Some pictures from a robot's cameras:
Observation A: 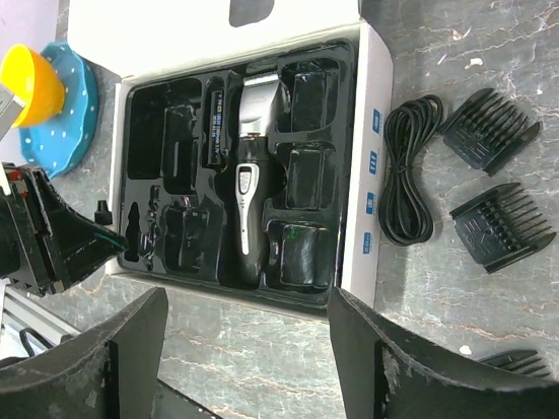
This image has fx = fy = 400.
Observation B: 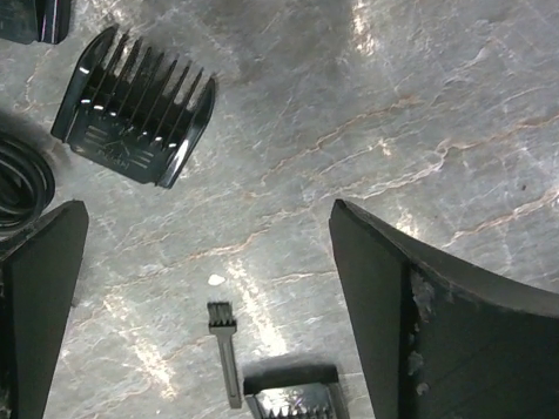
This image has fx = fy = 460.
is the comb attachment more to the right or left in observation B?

Left.

